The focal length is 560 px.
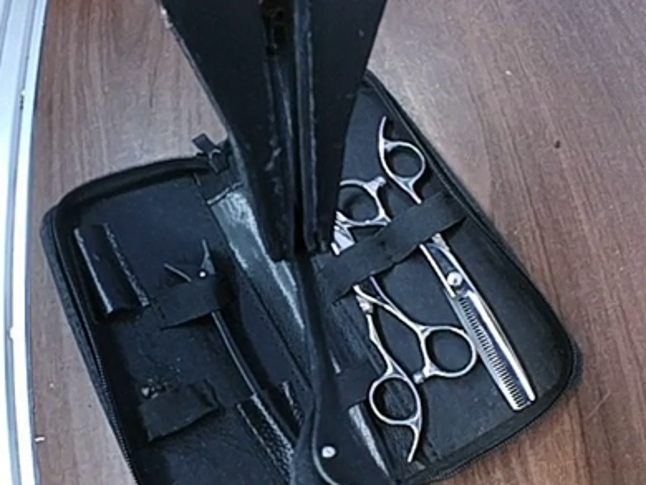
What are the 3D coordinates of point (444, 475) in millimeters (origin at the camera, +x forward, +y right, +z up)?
(238, 57, -106)

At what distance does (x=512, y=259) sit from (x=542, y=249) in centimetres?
2.3

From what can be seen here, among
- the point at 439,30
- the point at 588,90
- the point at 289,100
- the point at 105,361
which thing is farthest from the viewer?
the point at 439,30

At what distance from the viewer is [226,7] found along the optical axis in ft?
0.311

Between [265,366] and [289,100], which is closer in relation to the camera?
[289,100]

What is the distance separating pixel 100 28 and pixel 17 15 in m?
0.104

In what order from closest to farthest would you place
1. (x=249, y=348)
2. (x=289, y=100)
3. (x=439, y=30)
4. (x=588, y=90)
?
(x=289, y=100) → (x=249, y=348) → (x=588, y=90) → (x=439, y=30)

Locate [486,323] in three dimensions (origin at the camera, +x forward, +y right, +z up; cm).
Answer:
(25.8, 7.8, -3.8)

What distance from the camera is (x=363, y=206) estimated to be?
0.943 feet

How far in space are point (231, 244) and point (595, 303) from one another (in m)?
0.191

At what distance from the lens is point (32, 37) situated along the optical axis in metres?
0.394

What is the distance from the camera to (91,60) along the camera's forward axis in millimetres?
372

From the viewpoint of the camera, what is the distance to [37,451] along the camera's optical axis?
0.280 metres

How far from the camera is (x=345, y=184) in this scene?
0.948ft

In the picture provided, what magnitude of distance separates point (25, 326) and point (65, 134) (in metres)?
0.134

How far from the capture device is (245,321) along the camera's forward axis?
10.68 inches

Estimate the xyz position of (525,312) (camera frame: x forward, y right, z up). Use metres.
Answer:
(0.260, 0.099, -0.033)

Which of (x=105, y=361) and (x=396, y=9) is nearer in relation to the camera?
(x=105, y=361)

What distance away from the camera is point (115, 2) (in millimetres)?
390

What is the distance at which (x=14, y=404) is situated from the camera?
29.2cm

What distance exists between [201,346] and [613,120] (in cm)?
26.1

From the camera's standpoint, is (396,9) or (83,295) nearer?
(83,295)

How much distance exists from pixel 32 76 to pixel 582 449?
437 mm
